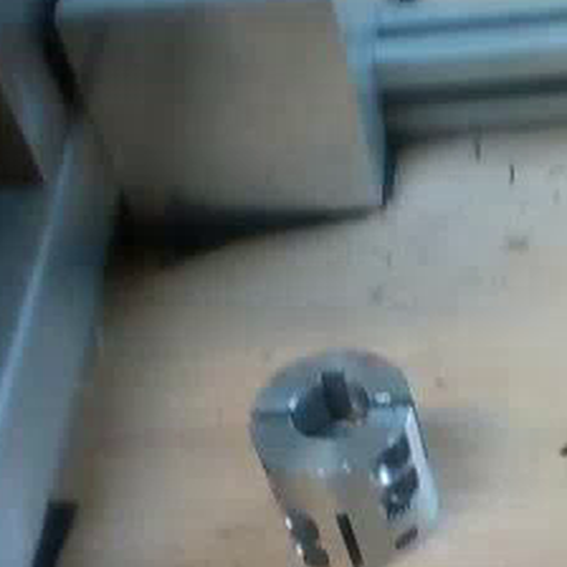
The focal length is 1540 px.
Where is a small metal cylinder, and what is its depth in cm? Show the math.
Position in the image: (335, 429)
Endpoints: (312, 359), (380, 563)
Size in pixels = sqrt((380 - 312)^2 + (563 - 359)^2) = 215 px
True size ≈ 5.4 cm
Distance from the camera = focal length * true size / size in pixels = 1540 * 5.4 / 215 = 38.7 cm
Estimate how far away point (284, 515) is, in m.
0.388
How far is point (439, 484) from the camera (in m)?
0.408
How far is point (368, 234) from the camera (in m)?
0.479
